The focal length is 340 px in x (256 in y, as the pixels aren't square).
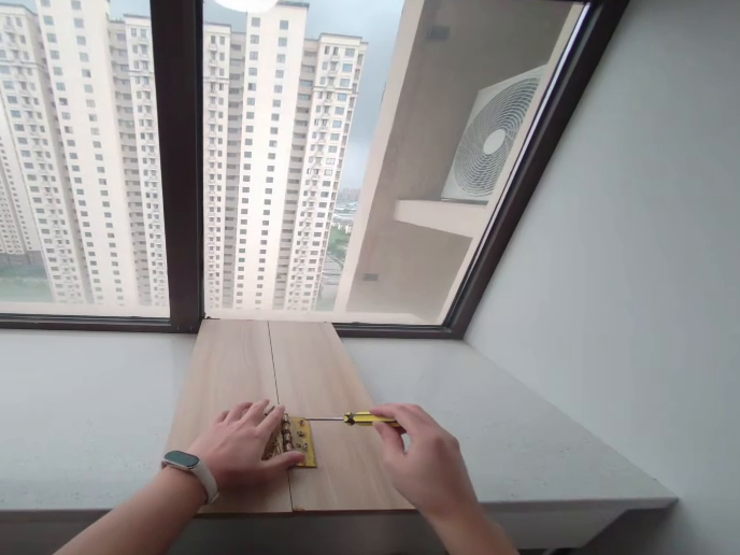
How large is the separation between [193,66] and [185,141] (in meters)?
0.149

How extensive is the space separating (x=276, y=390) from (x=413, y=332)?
534mm

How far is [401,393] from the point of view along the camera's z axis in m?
0.799

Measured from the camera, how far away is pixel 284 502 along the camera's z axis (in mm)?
360

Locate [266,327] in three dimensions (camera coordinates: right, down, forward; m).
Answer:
(-0.247, 0.163, 0.784)

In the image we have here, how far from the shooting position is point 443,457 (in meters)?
0.338

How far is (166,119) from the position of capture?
0.567 meters

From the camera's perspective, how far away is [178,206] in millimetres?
627

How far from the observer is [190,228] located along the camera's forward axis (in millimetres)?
657

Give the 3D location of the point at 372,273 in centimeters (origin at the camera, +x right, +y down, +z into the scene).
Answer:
(0.4, -2.4, 184.7)

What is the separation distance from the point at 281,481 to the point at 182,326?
1.758ft

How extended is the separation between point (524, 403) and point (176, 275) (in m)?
0.821

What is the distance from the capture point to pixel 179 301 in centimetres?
70.4

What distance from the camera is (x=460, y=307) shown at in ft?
3.287

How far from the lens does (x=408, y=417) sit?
14.53 inches

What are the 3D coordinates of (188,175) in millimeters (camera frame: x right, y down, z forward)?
(-348, -269, 611)

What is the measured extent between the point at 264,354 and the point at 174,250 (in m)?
0.361

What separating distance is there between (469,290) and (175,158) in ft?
2.631
